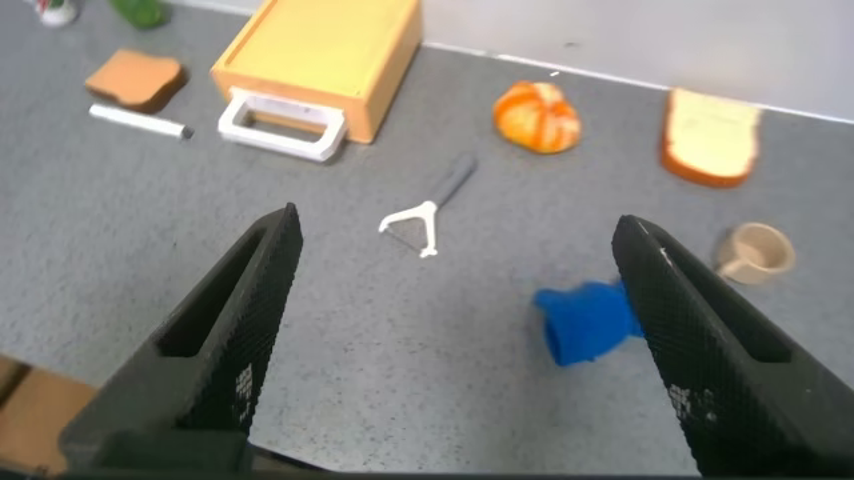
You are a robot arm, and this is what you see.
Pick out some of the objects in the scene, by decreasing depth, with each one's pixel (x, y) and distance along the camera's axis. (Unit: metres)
brown sponge: [135, 80]; 0.582 m
white marker: [122, 116]; 0.562 m
bread slice: [709, 140]; 0.516 m
yellow wooden box: [350, 56]; 0.513 m
vegetable peeler: [461, 170]; 0.508 m
orange bread roll: [537, 116]; 0.508 m
beige mug: [754, 252]; 0.448 m

